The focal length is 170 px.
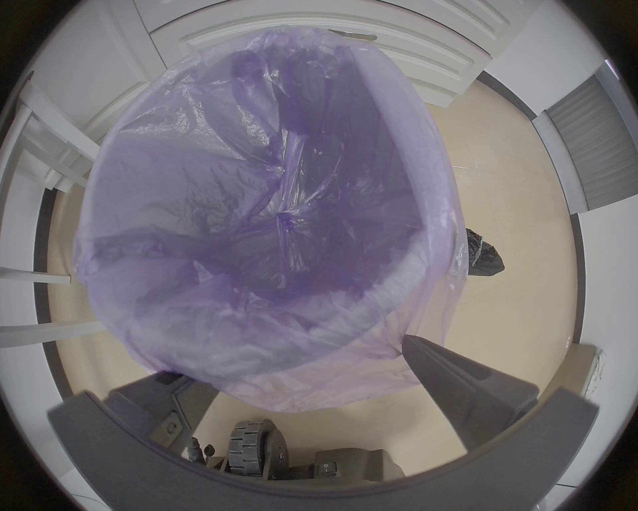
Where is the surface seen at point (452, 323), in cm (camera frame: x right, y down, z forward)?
(30.2, 15.3, 31.6)

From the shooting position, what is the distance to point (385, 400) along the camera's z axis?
284 mm

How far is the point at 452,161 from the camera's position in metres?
0.365

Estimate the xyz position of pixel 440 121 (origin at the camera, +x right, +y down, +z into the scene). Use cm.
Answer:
(37.9, -42.0, 38.2)

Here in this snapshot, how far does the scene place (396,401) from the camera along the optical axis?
0.937 feet

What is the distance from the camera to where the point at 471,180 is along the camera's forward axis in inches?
14.43

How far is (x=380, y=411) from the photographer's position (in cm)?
28.1

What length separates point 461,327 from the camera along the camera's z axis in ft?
1.043

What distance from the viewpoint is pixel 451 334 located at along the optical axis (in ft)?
1.028

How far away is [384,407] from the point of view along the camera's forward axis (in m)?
0.283

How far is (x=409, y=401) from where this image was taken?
28.7cm

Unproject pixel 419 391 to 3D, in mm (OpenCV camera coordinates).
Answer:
(227, 304, 292)
